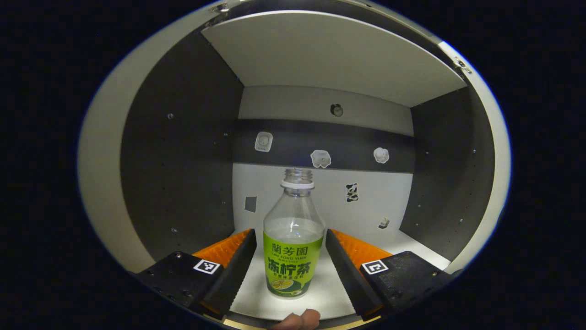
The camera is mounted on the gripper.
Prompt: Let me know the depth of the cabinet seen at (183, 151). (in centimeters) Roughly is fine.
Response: 15 cm.

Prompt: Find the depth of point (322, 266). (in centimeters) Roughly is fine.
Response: 22 cm.

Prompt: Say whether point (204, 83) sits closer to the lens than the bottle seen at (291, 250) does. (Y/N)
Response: N.

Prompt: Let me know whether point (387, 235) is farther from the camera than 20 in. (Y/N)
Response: N.

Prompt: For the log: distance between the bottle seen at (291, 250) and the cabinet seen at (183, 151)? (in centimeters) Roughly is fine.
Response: 18 cm.

